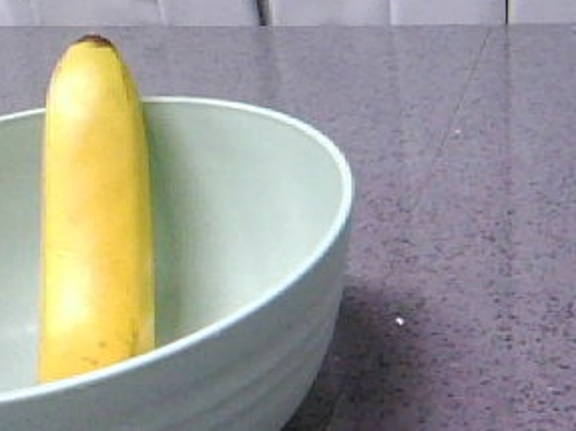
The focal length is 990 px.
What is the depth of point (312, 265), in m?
0.27
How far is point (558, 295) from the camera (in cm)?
42.2
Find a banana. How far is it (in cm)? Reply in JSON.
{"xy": [97, 201], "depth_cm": 35.7}
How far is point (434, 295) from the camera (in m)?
0.43
